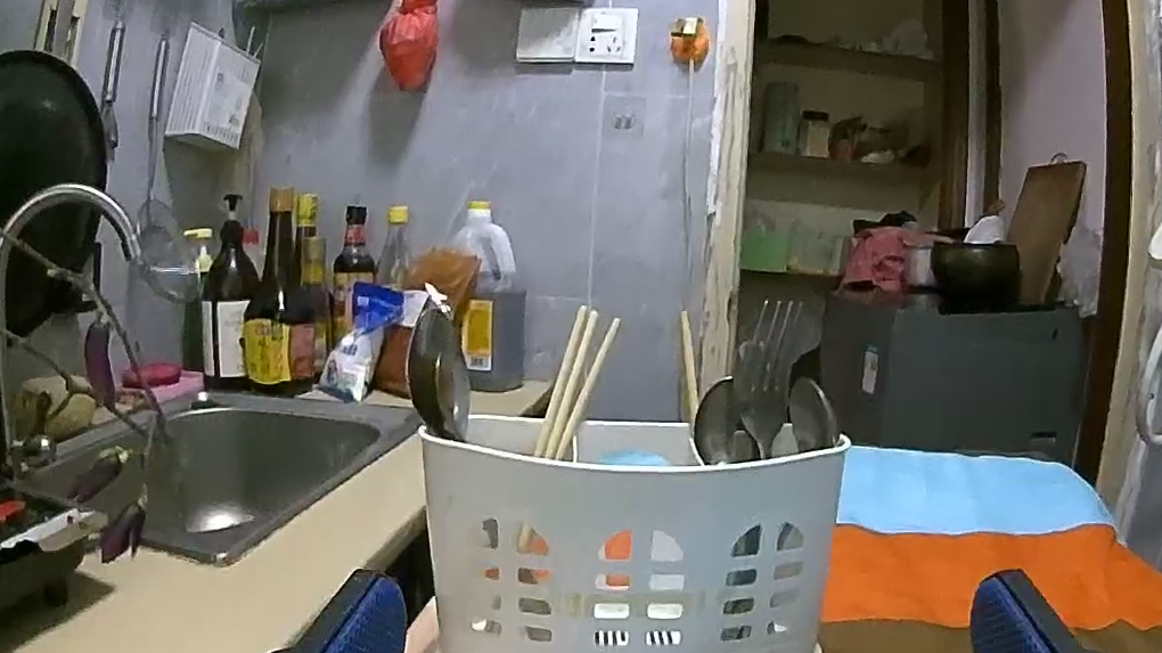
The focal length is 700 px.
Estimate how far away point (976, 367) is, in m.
1.352
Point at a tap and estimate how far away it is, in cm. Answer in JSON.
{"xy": [97, 200], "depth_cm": 44.1}
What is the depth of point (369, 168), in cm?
95.2
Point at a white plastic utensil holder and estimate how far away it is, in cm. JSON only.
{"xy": [591, 586], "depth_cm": 27.5}
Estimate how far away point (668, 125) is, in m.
0.943
